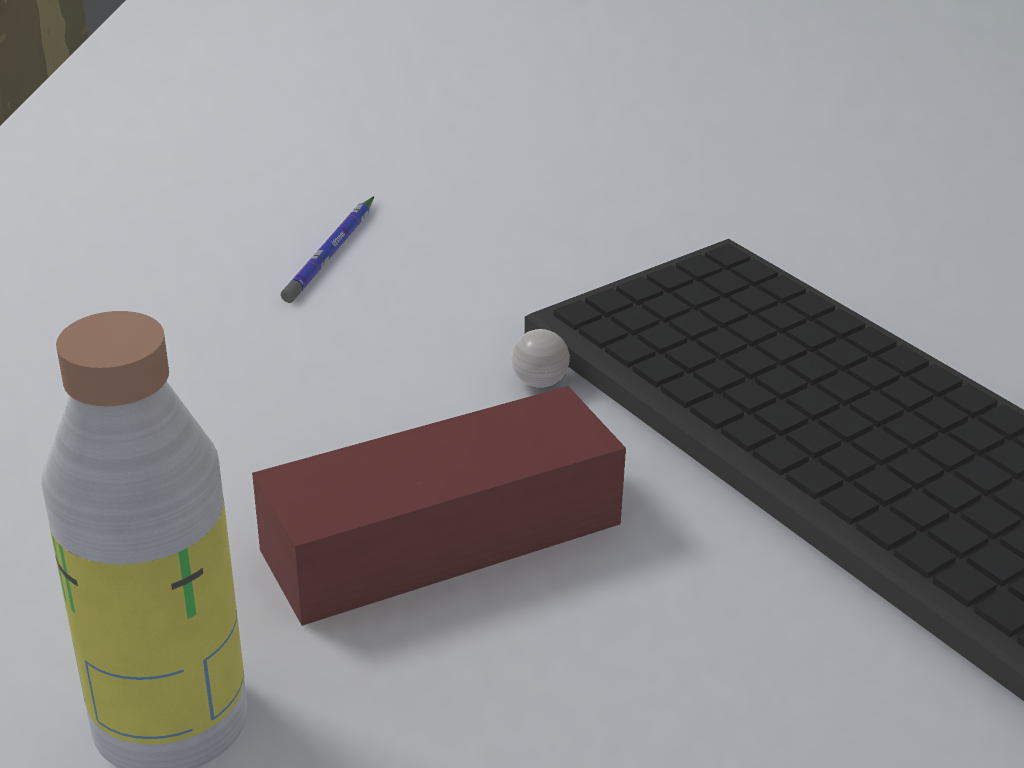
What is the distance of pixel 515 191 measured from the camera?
844 millimetres

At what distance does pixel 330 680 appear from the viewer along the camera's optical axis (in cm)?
53.4

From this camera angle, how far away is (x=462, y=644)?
550 mm

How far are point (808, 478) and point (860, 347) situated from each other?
0.11 m

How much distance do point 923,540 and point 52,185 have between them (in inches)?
20.31

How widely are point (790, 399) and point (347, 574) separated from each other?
0.21m

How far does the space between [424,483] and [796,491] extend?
15.0cm

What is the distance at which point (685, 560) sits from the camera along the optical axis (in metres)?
0.59

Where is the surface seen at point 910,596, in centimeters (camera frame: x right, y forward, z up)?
(14.6, 55.9, -7.8)

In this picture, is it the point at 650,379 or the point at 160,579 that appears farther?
the point at 650,379

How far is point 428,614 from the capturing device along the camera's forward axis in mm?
563

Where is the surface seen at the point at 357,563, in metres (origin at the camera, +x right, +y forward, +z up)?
(-0.056, 0.553, -0.065)

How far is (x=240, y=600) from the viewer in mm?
568

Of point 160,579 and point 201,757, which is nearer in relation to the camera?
point 160,579

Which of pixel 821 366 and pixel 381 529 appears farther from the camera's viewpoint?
pixel 821 366

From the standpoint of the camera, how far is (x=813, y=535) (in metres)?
0.59

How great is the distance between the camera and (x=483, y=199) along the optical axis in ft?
2.74
